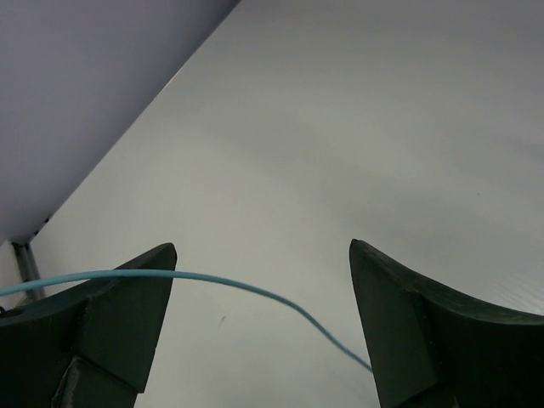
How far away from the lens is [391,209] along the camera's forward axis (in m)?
0.303

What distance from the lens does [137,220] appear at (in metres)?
0.474

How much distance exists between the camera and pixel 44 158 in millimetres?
609

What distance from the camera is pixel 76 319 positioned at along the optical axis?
2.97 inches

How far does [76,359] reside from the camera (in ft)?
0.247

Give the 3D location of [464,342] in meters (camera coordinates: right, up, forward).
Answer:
(0.034, -0.024, 0.060)

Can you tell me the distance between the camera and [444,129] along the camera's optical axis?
1.029ft

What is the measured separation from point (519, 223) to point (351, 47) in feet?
0.959

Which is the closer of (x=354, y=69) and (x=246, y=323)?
(x=246, y=323)

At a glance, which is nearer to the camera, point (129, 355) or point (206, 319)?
point (129, 355)

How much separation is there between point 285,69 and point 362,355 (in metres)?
0.378

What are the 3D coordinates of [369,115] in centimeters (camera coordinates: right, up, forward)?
(10.4, 9.9, 36.4)

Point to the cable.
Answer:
(252, 289)

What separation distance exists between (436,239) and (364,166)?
10.2cm

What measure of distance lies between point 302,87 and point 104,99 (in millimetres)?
404

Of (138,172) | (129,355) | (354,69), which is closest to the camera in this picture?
(129,355)

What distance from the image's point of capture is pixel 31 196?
625mm

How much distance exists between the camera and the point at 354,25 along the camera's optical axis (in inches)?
17.47
